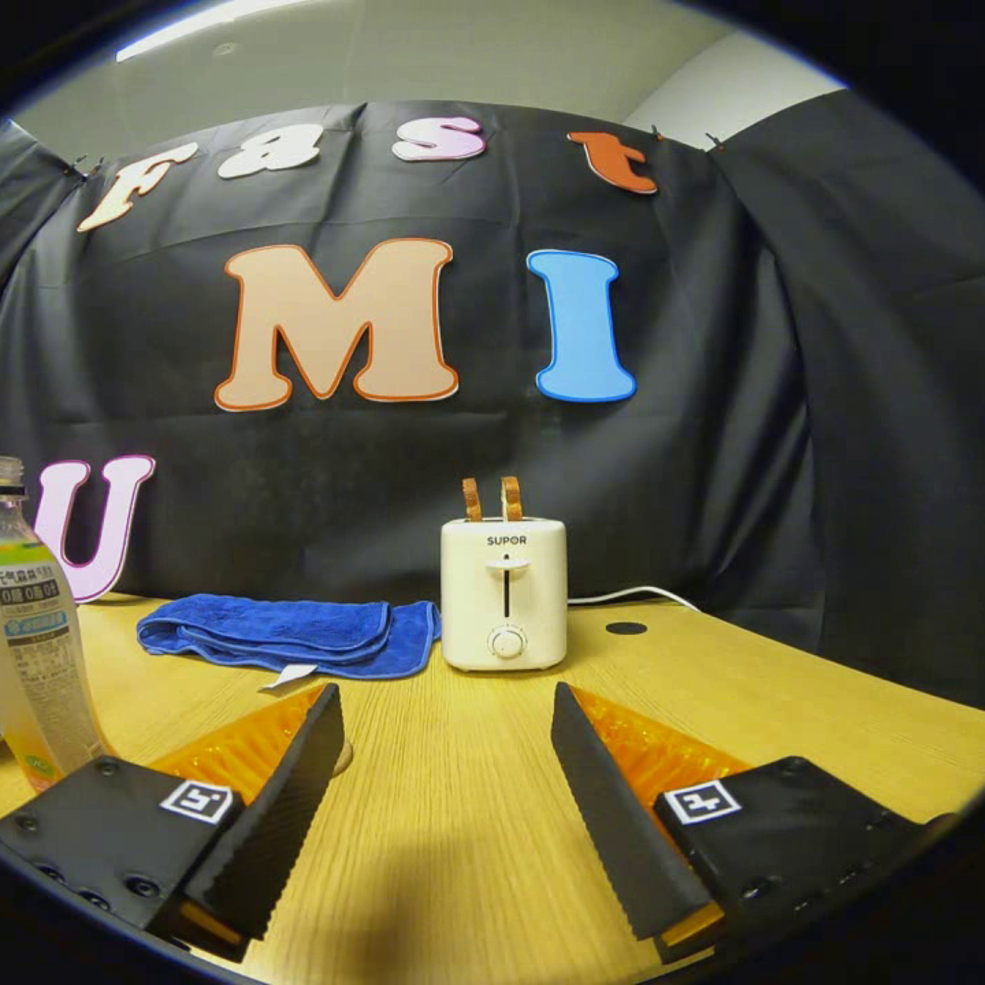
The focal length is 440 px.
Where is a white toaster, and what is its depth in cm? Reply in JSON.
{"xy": [504, 556], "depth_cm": 41.6}
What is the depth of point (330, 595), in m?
0.69
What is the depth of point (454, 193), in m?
0.62
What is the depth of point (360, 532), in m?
0.68
